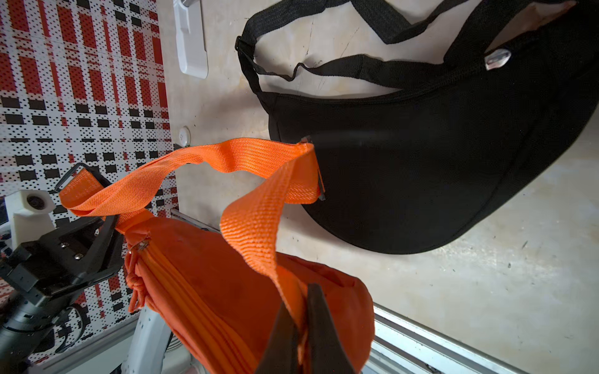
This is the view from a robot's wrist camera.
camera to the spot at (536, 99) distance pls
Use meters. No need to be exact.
about 0.14 m
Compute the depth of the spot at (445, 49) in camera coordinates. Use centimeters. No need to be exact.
about 19 cm
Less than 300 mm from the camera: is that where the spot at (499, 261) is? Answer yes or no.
yes
